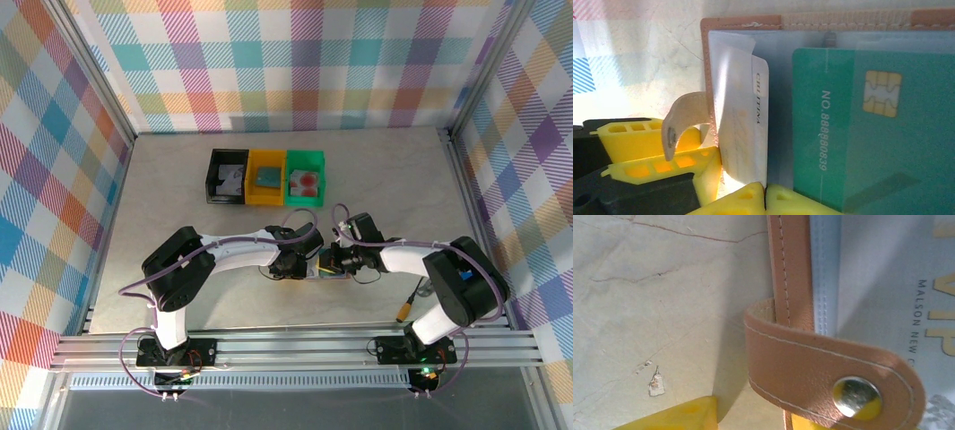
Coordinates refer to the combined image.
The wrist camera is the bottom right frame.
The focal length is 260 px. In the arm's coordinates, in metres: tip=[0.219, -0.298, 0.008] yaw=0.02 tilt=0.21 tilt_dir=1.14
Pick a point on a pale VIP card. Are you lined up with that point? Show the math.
Pale VIP card: pixel (936, 316)
Where the gripper would land: (757, 407)
Gap right in the image ≈ 0.051 m
Gap up in the image ≈ 0.037 m
Image right, in the arm's axes = (cos(yaw), sin(yaw)) = (cos(0.02), sin(0.02)) = (1.000, 0.020)
Image up, in the arm's axes = (-sin(yaw), cos(yaw)) = (-0.020, 1.000)
Move = gap right × image right + gap up × image up = 0.051 × (1.000, 0.020) + 0.037 × (-0.020, 1.000) = (0.050, 0.038) m
Target = tip + move = (0.219, -0.298) + (0.050, 0.038) = (0.269, -0.260) m
Length of the move = √(0.050² + 0.038²) = 0.063 m
Lined up (within 0.02 m)? 0.063 ≥ 0.02, so no
